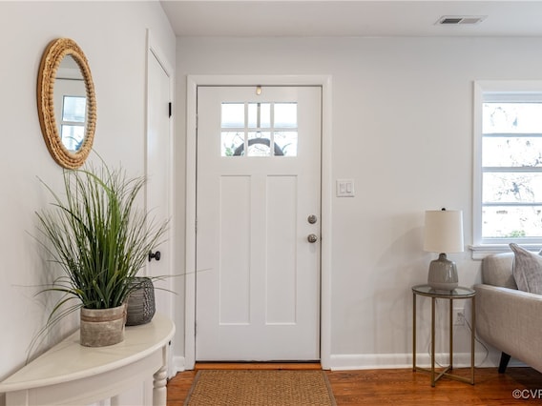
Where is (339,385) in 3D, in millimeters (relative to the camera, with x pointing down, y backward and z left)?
(1159, -2512, -432)

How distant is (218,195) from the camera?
9.16 feet

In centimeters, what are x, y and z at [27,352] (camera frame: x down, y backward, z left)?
(40, -106, 66)

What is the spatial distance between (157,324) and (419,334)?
2091mm

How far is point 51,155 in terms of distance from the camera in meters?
1.17

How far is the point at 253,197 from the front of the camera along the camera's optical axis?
9.15 feet

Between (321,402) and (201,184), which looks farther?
(201,184)

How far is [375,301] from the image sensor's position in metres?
2.80

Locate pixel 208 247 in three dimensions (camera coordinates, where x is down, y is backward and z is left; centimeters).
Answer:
(31, -279, 44)

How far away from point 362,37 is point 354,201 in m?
1.16

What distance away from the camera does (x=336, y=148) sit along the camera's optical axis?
9.15ft

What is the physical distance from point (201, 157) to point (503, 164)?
2.21 m

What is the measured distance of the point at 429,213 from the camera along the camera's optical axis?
8.45ft

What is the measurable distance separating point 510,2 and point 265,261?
219cm

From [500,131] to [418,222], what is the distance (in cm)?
95

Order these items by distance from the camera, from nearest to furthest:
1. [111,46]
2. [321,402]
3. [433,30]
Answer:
[111,46] → [321,402] → [433,30]

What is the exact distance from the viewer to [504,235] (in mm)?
2929

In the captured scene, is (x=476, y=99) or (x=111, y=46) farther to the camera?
(x=476, y=99)

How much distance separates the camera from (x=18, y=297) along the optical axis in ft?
3.34

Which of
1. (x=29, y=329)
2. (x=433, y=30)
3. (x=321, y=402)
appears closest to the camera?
(x=29, y=329)

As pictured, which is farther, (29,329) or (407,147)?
(407,147)

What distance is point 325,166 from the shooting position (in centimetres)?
277

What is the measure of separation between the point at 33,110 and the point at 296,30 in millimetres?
2013
